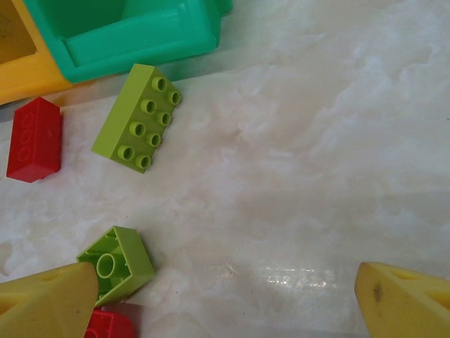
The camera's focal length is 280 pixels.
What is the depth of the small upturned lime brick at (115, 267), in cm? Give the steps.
Physical size: about 3.7 cm
Opposite edges: (102, 236), (128, 295)
Apparent size = sqrt((128 - 102)^2 + (295 - 236)^2) = 64 px
Depth = focal length * physical size / apparent size = 280 * 3.7 / 64 = 16.2 cm
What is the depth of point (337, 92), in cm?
15.2
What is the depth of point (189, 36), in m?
0.166
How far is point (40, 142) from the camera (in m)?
0.215
